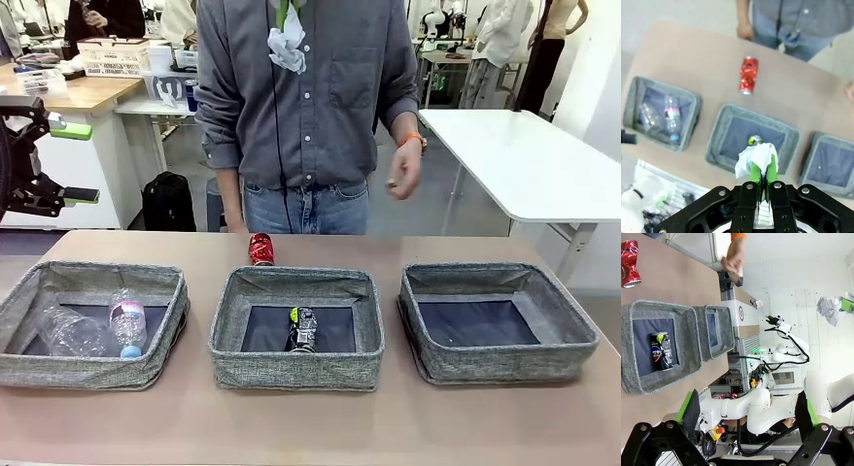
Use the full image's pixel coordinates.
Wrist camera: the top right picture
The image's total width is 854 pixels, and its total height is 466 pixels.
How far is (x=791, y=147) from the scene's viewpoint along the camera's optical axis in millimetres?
621

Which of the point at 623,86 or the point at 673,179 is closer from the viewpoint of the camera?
the point at 673,179

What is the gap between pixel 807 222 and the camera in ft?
0.302

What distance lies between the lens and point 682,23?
5.137ft

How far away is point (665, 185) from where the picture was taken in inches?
32.06

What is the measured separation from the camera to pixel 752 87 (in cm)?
62.7

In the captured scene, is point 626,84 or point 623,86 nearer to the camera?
point 626,84

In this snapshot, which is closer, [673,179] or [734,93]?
[734,93]

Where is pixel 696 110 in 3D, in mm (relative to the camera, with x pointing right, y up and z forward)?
(-145, 20, 615)

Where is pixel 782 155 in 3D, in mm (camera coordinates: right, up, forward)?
(165, -145, 636)

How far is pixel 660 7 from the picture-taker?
1.589m

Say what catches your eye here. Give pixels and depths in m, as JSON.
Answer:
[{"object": "white paper wad", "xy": [753, 153], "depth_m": 0.148}]

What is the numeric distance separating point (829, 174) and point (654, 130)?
726 millimetres

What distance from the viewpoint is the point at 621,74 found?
1.599 metres

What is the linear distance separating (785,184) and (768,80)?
1.909 ft

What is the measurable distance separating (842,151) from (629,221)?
85.7 centimetres

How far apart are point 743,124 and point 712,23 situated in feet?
4.306

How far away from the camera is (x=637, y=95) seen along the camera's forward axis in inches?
25.86
